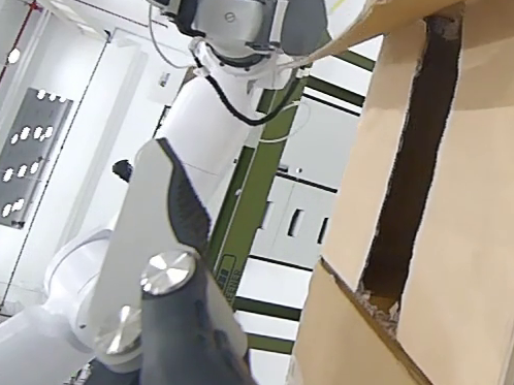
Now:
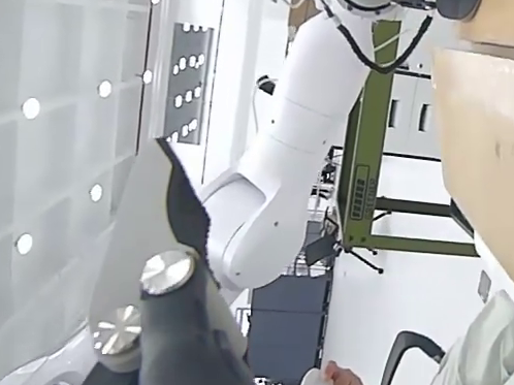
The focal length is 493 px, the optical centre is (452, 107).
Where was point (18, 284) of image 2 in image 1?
out of view
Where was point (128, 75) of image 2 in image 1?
out of view
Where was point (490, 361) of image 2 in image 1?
out of view
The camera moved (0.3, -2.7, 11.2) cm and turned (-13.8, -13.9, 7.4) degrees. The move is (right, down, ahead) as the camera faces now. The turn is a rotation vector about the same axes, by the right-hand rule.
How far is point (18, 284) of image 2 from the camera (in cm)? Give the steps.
Same point in image 1: out of view, so can't triangulate
Depth by eye ~ 472.2 cm
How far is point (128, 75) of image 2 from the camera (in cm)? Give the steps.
Same point in image 1: out of view, so can't triangulate
Depth by eye ~ 609.1 cm
